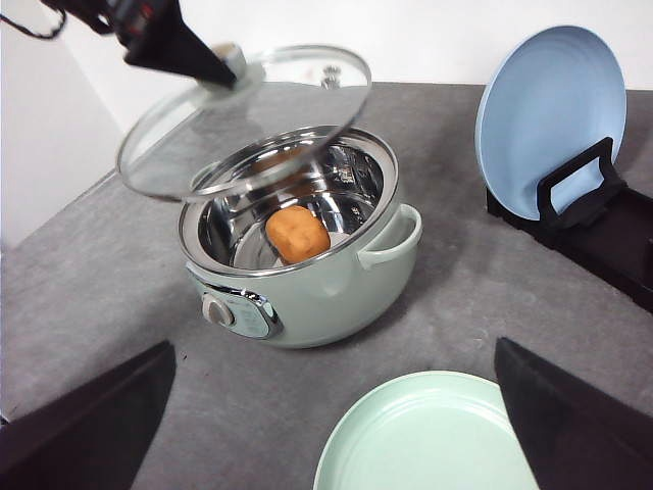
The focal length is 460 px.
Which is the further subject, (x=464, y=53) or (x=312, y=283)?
(x=464, y=53)

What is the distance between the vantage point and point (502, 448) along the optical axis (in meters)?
0.373

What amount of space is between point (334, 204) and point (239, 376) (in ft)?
0.752

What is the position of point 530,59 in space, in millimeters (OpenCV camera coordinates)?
(199, -188, 474)

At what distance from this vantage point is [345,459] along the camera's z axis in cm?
39.1

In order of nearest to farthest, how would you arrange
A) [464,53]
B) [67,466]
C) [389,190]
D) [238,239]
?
[67,466], [389,190], [238,239], [464,53]

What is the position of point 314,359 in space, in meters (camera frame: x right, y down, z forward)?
(-0.022, 0.122, 0.486)

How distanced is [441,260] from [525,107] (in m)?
0.189

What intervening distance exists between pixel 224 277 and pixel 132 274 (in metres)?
0.314

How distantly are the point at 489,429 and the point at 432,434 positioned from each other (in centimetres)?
4.7

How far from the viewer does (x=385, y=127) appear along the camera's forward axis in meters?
0.775

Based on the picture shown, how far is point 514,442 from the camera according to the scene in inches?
14.74

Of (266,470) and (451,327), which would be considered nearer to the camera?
(266,470)

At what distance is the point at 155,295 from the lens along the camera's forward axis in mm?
622

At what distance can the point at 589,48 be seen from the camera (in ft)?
1.602

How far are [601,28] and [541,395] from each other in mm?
723

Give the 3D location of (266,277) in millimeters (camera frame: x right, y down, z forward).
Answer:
(-60, 29, 400)

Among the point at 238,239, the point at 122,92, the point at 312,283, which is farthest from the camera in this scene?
the point at 122,92

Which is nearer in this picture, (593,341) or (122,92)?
(593,341)

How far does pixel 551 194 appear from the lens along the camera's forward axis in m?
0.514

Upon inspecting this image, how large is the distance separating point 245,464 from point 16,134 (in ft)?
4.254

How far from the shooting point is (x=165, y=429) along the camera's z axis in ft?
1.553

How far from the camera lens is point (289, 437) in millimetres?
433
